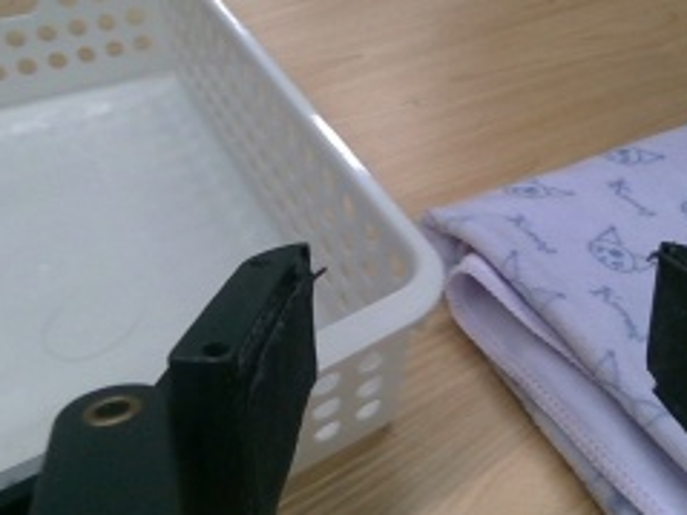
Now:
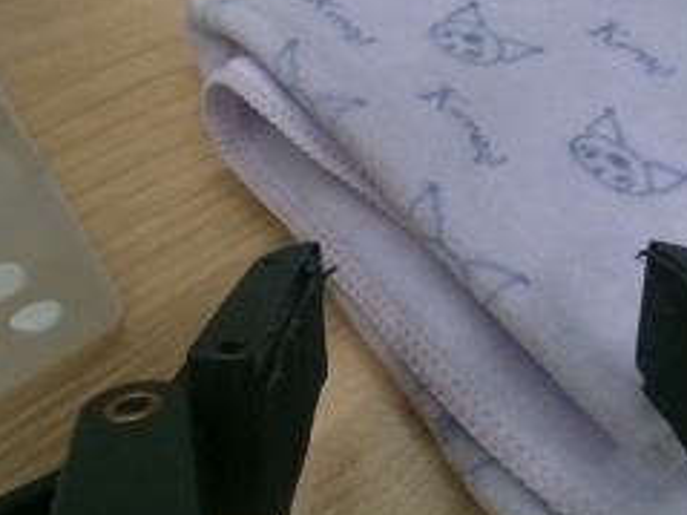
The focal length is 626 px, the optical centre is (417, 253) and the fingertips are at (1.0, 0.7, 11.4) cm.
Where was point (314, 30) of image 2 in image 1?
[519, 242]
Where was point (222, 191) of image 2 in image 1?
[445, 336]
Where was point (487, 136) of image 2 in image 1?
[634, 321]
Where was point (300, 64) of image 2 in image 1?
[520, 267]
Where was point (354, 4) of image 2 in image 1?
[538, 224]
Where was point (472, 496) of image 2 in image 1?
out of view
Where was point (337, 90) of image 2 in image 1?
[546, 286]
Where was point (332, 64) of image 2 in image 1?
[537, 268]
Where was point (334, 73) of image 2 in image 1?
[541, 274]
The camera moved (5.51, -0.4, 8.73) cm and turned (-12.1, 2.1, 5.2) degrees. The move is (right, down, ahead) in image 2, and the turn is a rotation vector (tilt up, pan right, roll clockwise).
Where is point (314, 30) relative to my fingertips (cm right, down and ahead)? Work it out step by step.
Same point in image 1: (519, 242)
Lens distortion: small
Without the rotation = (519, 242) rotated by (12.1, -2.1, -5.2) degrees = (490, 99)
Shift in x = 490 - 314 = 176 px
Pixels from centre = 490 - 417 = 73 px
Depth = (focal length × move right - pixels from centre × move ahead) / shift = (626 × 5.51 - 73 × 8.73) / 176 = (3449.26 - 637.29) / 176 = 2811.97 / 176 = 16.0 cm
Right of the camera = (x - centre x) × depth / focal length = (314 - 417) × 16.0 / 626 = -2.6 cm
Down from the camera = (y - centre y) × depth / focal length = (30 - 253) × 16.0 / 626 = -5.7 cm
Offset = (right, down, depth) - fingertips = (-2.6, -5.7, 16.0) - (1.0, 0.7, 11.4) = (-3.6, -6.4, 4.6) cm
Is that point where the fingertips would close? no
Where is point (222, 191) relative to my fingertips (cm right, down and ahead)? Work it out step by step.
Same point in image 1: (445, 336)
Lens distortion: small
Without the rotation = (445, 336) rotated by (12.1, -2.1, -5.2) degrees = (423, 202)
Shift in x = 423 - 222 = 201 px
Pixels from centre = 423 - 417 = 6 px
Depth = (focal length × move right - pixels from centre × move ahead) / shift = (626 × 5.51 - 6 × 8.73) / 201 = (3449.26 - 52.38) / 201 = 3396.88 / 201 = 16.9 cm
Right of the camera = (x - centre x) × depth / focal length = (222 - 417) × 16.9 / 626 = -5.3 cm
Down from the camera = (y - centre y) × depth / focal length = (191 - 253) × 16.9 / 626 = -1.7 cm
Offset = (right, down, depth) - fingertips = (-5.3, -1.7, 16.9) - (1.0, 0.7, 11.4) = (-6.3, -2.4, 5.5) cm
Is that point where the fingertips would close? no
